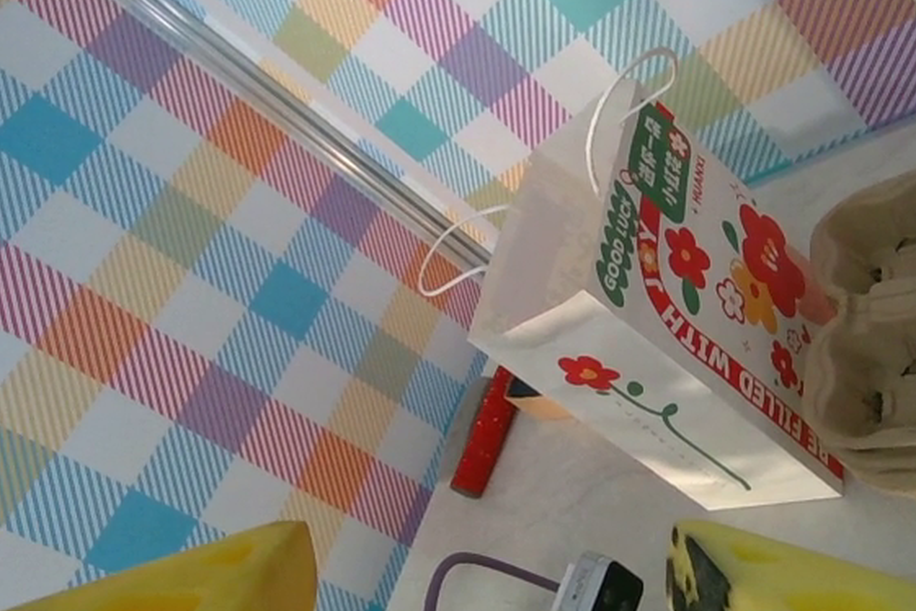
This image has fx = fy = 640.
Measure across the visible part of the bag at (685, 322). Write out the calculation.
Physical size ≈ 21.4 cm
Edges: (606, 437), (761, 214)
Size in the image = √((761 − 606)² + (437 − 214)²) = 272 px
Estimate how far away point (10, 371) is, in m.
0.705
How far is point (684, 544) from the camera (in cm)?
8.5
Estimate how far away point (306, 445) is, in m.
0.872
